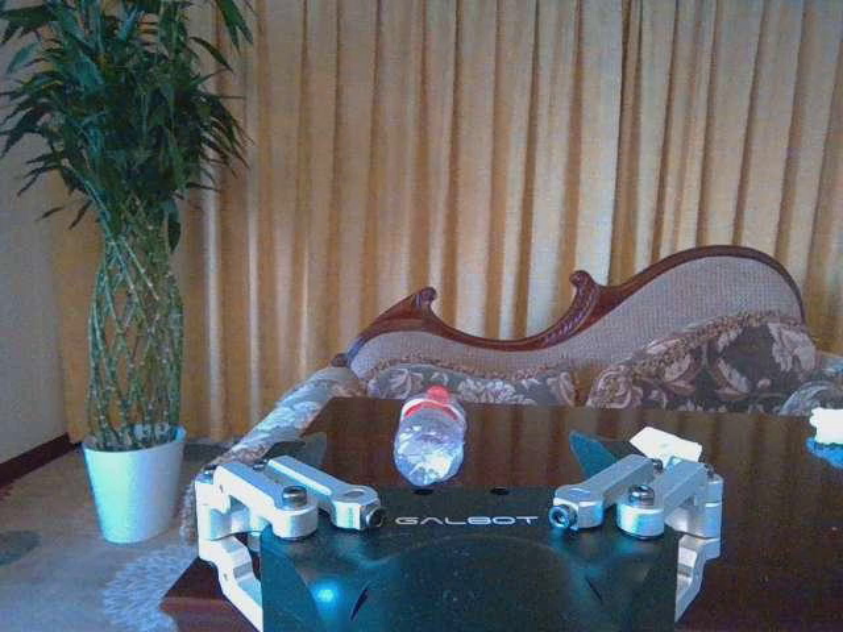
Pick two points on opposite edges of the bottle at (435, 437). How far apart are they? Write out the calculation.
Actual span ≈ 6.6 cm
Edges: (395, 433), (464, 440)
Span in the image = √((464 - 395)² + (440 - 433)²) = 69 px
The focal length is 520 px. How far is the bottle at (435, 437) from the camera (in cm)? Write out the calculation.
Depth = focal length · actual span / span in the image = 520 · 6.6 / 69 = 49.7 cm
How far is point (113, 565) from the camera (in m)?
1.677
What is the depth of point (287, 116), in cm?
237.5
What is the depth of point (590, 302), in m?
1.914
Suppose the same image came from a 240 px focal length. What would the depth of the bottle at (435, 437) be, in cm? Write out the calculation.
Depth = focal length · actual span / span in the image = 240 · 6.6 / 69 = 23.0 cm
